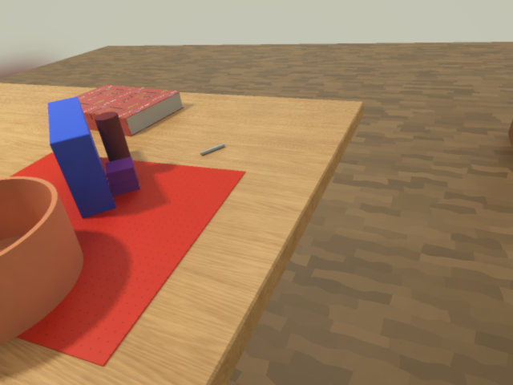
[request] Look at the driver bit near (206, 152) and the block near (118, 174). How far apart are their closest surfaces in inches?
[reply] 4
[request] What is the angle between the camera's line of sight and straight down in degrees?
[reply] 58
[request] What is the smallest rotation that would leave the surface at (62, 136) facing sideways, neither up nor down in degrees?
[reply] 88
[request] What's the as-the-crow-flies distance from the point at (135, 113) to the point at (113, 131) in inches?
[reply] 6
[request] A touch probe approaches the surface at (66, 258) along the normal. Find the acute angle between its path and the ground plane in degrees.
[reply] 2
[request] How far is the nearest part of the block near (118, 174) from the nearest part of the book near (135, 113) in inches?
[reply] 6
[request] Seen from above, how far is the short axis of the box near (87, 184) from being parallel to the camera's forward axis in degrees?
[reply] 63
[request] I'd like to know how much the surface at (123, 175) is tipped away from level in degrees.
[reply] 90
